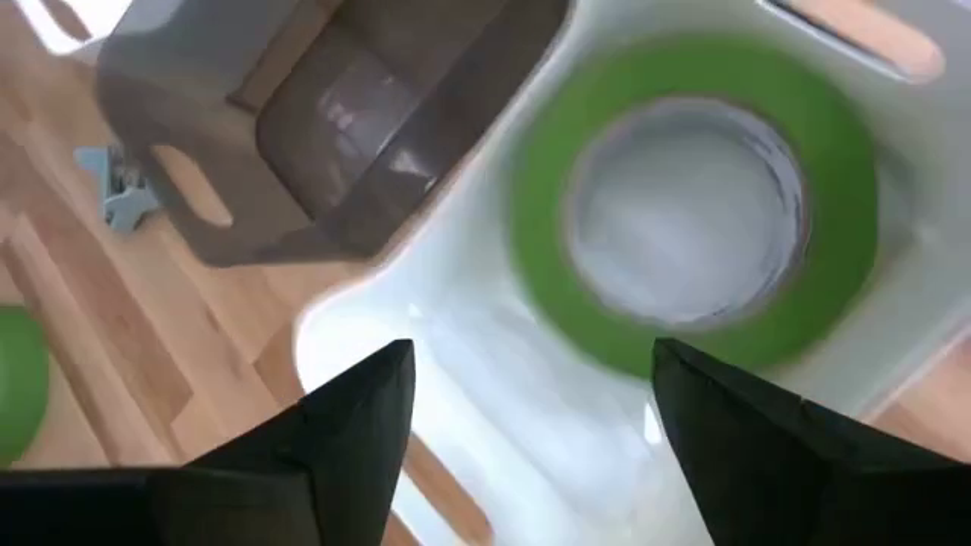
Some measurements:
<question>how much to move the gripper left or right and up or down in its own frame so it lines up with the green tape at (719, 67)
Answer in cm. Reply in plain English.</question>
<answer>Aligning the claw with the green tape at (719, 67) in the gripper's own frame takes 6.9 cm to the right and 6.3 cm up.</answer>
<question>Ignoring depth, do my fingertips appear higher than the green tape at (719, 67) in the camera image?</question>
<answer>No.</answer>
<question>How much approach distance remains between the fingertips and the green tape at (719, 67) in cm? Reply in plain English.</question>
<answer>The remaining forward travel before the fingers are even with the green tape at (719, 67) is 9.2 cm.</answer>
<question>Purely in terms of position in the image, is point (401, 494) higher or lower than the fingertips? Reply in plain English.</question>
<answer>In the image, point (401, 494) appears lower than the fingertips.</answer>
